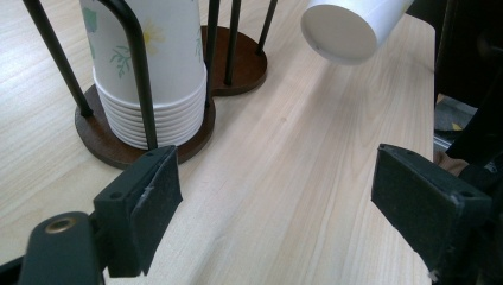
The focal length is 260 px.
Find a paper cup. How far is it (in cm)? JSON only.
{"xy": [346, 26], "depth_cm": 15.5}
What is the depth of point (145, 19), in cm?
11.8
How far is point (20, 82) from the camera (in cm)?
21.5
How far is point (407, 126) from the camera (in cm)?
27.9
